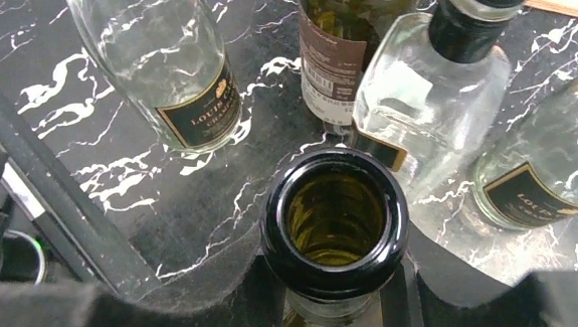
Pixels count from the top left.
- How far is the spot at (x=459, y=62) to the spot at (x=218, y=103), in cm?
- about 20.4 centimetres
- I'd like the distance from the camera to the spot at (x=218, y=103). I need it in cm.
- about 33.4 centimetres
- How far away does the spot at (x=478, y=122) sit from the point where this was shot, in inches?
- about 7.6 inches
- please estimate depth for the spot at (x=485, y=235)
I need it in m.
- about 0.369 metres
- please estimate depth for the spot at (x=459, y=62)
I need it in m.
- about 0.171 metres
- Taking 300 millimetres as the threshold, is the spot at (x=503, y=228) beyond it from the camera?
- yes
